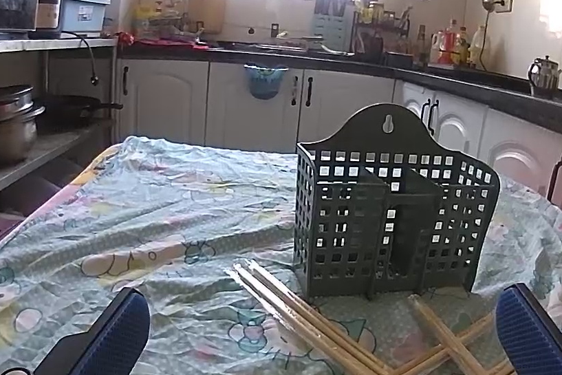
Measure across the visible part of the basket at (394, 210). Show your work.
Actual span ≈ 17.6 cm
Edge pixels: (396, 104), (396, 290)
Span in the image = 290 - 104 = 186 px
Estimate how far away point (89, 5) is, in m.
1.409
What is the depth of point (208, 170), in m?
0.653
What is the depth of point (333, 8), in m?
2.256
